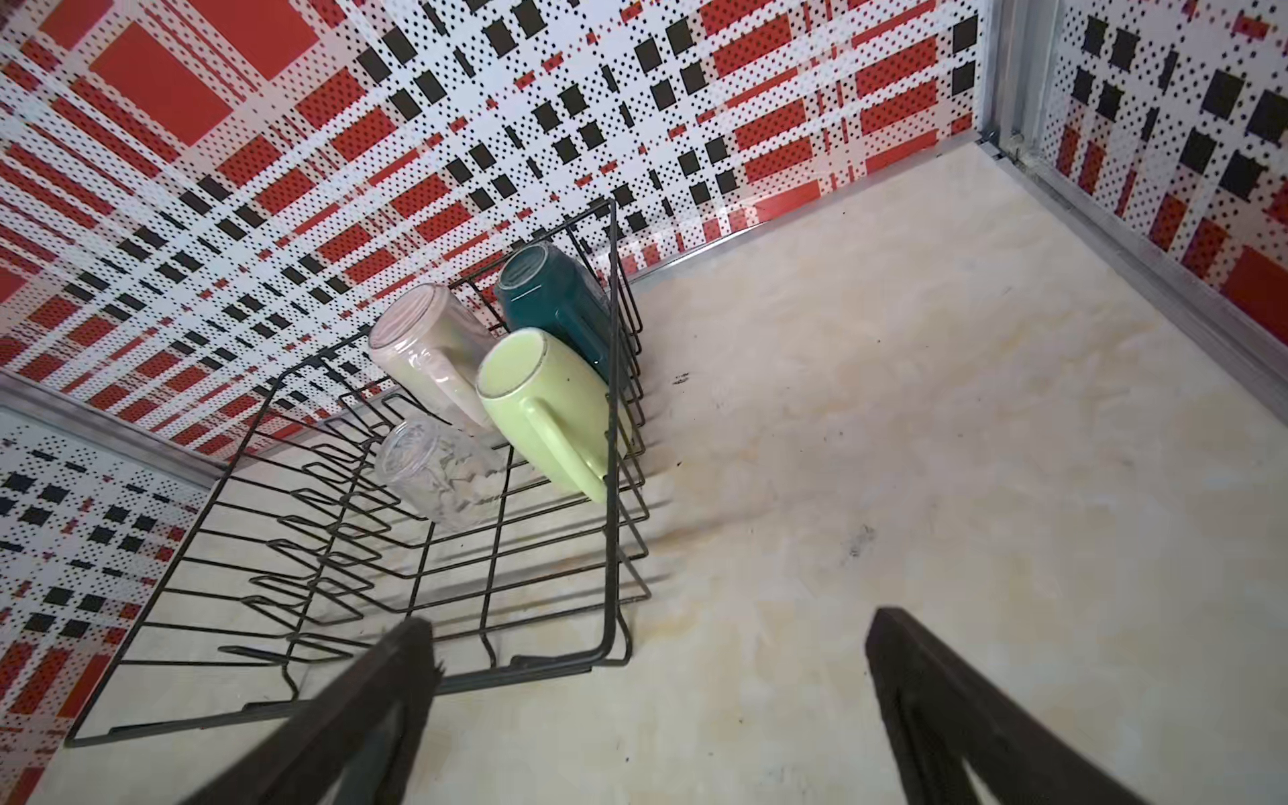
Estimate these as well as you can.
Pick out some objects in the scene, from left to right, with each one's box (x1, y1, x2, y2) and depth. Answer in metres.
- pearly white mug: [368, 284, 496, 435], 0.353 m
- clear glass cup: [376, 414, 506, 530], 0.375 m
- light green mug: [476, 328, 609, 503], 0.289 m
- dark teal mug: [496, 241, 612, 382], 0.331 m

